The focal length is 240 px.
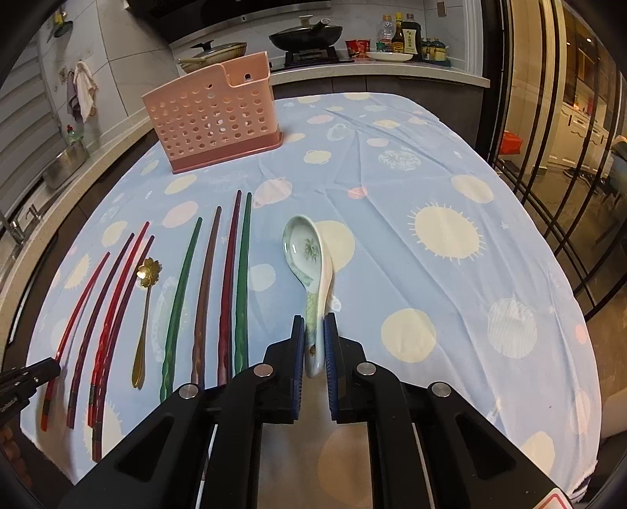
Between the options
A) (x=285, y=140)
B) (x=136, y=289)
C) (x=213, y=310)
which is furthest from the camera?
(x=285, y=140)

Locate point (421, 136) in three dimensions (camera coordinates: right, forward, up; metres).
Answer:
(0.159, 0.302, 0.190)

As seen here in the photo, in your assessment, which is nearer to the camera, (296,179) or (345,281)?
(345,281)

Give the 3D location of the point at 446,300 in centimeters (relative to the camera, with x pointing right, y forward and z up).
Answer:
(8.7, 14.4, -2.5)

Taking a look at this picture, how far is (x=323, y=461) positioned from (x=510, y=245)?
21.9cm

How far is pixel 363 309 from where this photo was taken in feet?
0.49

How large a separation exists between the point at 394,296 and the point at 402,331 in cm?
2.5

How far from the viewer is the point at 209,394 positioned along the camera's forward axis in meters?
0.07

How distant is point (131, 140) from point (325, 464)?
3.031ft

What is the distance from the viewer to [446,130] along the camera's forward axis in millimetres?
320

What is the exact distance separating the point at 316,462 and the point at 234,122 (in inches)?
14.32

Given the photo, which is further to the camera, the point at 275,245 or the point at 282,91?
the point at 282,91

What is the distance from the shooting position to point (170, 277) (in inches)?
7.33

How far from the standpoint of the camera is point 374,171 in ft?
0.81

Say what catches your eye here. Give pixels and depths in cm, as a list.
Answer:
- ceramic soup spoon (310, 266): 16.5 cm

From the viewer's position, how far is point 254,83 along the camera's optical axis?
23.8cm

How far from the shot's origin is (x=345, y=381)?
0.07 meters

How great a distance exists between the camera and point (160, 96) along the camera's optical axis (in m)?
0.22
